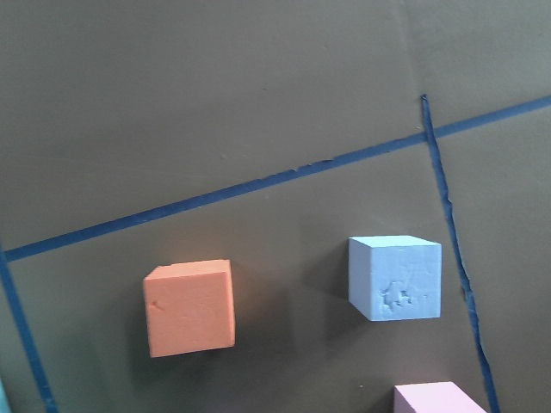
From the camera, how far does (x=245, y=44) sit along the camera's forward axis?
13.95 inches

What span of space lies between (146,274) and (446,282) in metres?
0.283

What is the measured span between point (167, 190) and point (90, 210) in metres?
0.067

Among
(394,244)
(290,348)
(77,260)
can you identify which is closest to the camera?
(394,244)

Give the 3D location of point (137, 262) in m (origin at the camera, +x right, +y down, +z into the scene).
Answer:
(-0.122, 0.048, 0.354)

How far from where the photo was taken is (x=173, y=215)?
355mm

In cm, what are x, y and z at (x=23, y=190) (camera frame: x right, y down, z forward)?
(-21.4, -1.5, 33.8)

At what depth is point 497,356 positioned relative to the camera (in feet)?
1.319

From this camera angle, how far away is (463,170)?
0.386 meters

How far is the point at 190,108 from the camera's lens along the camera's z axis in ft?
1.154

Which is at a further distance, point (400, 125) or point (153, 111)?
point (400, 125)

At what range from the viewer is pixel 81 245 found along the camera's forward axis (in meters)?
0.347

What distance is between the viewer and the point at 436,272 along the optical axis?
1.068ft

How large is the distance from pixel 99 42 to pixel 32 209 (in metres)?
0.153

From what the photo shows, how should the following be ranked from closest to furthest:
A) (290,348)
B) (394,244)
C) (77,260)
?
(394,244) → (77,260) → (290,348)

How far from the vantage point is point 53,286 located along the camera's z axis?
0.346m

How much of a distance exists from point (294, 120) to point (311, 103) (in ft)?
0.072

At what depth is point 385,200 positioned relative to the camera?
0.378 m

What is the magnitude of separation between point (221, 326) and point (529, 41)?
1.284 ft

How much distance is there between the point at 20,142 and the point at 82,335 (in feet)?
0.572

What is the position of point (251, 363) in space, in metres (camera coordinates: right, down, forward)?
(-0.022, 0.144, 0.372)

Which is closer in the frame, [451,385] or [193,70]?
[193,70]
